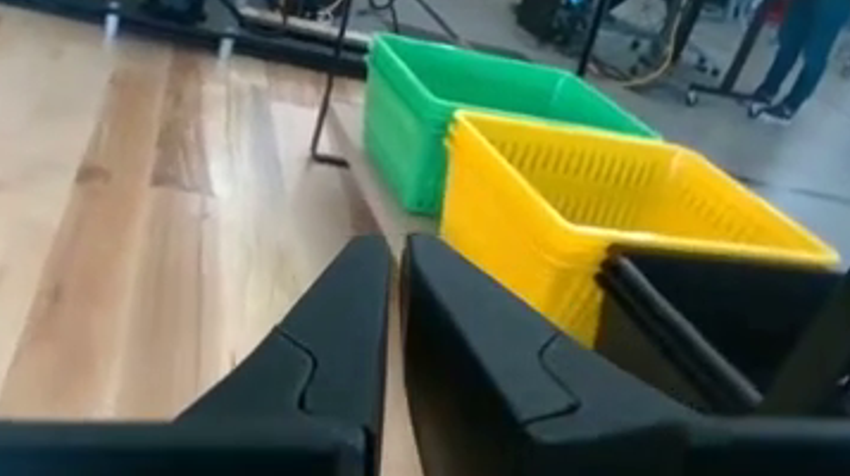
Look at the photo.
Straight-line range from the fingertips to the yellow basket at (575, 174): 35.5 centimetres.
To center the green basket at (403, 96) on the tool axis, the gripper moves 3.7 centimetres to the right and 8.9 centimetres down.
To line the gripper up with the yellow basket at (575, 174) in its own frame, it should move 13.1 centimetres to the right and 11.9 centimetres down.
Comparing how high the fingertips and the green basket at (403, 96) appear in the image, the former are lower.
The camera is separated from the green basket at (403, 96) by 47.5 centimetres.
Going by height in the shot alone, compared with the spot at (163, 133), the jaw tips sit lower.
